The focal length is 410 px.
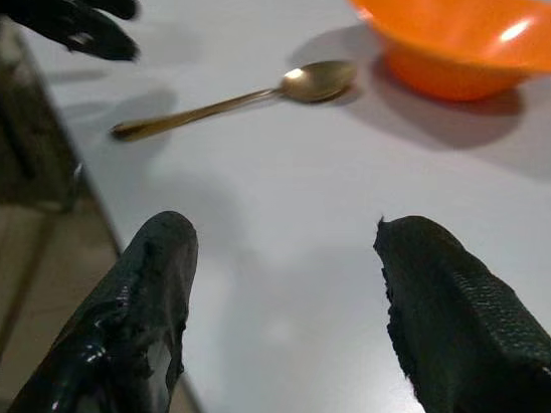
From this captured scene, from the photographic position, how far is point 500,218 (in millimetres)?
244

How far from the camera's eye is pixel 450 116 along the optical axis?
0.31 meters

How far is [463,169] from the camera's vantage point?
27.2 cm

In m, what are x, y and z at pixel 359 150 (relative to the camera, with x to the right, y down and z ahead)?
(0.056, -0.038, 0.276)

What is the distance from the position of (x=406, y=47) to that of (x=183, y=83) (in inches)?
6.43

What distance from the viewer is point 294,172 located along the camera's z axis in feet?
0.84

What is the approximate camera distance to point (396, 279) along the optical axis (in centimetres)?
9.2

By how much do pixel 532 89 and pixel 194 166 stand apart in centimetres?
29.7

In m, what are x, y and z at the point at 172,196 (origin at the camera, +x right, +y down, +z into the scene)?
(-0.060, -0.006, 0.234)

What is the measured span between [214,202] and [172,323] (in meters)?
0.16

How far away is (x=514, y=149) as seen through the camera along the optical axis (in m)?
0.29

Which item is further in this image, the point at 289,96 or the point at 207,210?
the point at 289,96

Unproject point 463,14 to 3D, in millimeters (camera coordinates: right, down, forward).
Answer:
(167, -171, 364)

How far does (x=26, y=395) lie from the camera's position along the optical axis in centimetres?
5.3

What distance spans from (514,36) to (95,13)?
32.6cm

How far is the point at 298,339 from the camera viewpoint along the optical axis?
0.18 m

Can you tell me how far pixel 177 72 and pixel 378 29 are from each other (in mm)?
154

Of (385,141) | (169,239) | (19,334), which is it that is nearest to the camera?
(169,239)

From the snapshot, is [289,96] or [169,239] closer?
[169,239]

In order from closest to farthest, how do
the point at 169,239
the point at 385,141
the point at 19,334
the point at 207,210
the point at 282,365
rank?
the point at 169,239 → the point at 282,365 → the point at 207,210 → the point at 385,141 → the point at 19,334

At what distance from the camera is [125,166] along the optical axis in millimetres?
247

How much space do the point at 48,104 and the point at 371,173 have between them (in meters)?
0.23

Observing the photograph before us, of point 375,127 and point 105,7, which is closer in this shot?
point 105,7
